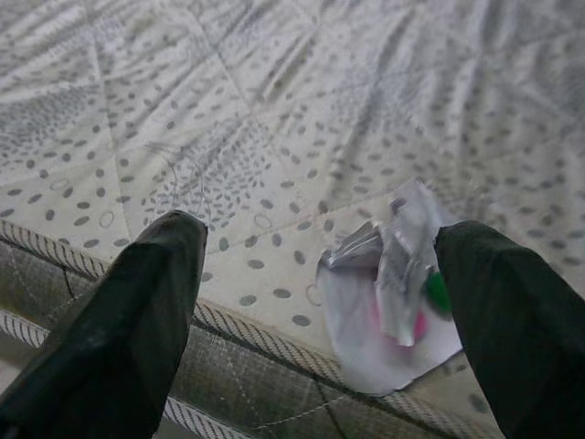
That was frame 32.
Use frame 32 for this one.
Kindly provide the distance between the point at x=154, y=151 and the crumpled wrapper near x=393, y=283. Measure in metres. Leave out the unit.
0.186
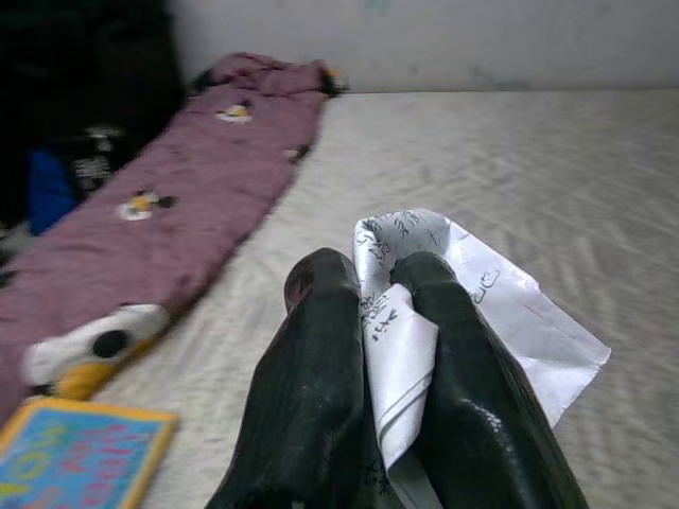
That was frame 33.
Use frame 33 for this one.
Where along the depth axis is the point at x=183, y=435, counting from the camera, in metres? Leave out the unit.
0.504
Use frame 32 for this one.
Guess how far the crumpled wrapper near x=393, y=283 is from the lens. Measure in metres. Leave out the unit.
0.159
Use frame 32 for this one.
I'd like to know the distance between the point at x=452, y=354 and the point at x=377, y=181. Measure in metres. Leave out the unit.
0.109
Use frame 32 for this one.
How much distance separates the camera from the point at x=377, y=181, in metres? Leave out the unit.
0.234
